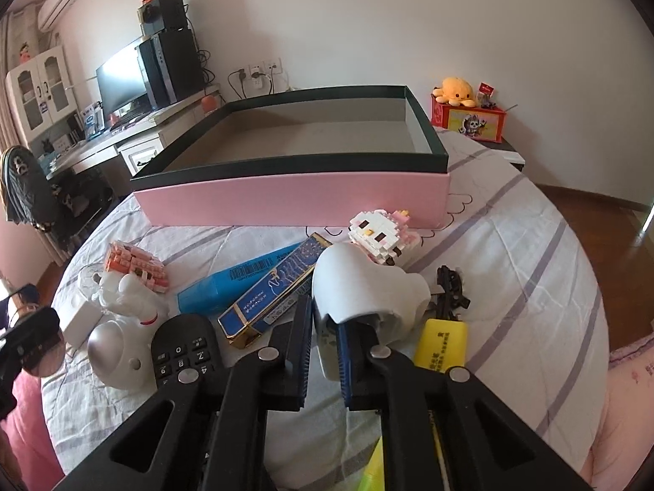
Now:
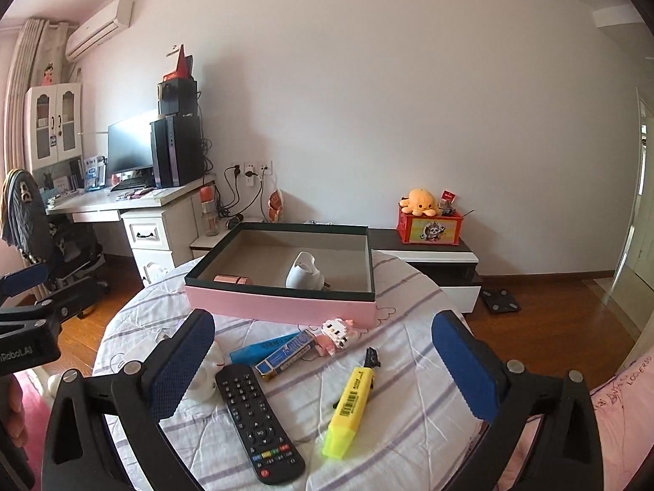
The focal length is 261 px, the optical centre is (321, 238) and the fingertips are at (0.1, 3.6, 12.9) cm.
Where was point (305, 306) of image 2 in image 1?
[320, 189]
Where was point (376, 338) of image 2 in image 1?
[451, 247]
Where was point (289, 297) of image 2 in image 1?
[292, 173]
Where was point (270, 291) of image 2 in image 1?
[260, 167]
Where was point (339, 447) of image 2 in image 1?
out of view
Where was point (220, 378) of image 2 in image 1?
[156, 348]
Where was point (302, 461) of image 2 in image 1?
out of view
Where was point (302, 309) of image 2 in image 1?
[315, 195]
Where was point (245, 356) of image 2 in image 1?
[202, 299]
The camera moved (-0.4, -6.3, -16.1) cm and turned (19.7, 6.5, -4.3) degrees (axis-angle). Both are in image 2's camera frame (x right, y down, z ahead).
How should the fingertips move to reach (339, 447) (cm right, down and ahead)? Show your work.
In image 1: out of view, so can't triangulate
Depth ≈ 17.5 cm
Right of the camera ≈ 1.6 cm
Down from the camera ≈ 18.3 cm
From the fingertips = (right, down, depth) − fingertips = (1.6, 18.3, 17.5) − (0.1, 3.6, 12.9) = (1.5, 14.7, 4.6) cm
Would the fingertips close on that exact spot? no
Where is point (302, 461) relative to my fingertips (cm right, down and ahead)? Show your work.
In image 1: out of view, so can't triangulate
Depth ≈ 16.6 cm
Right of the camera ≈ -1.6 cm
Down from the camera ≈ 19.5 cm
From the fingertips = (right, down, depth) − fingertips = (-1.6, 19.5, 16.6) − (0.1, 3.6, 12.9) = (-1.7, 15.9, 3.7) cm
Would the fingertips close on that exact spot? no
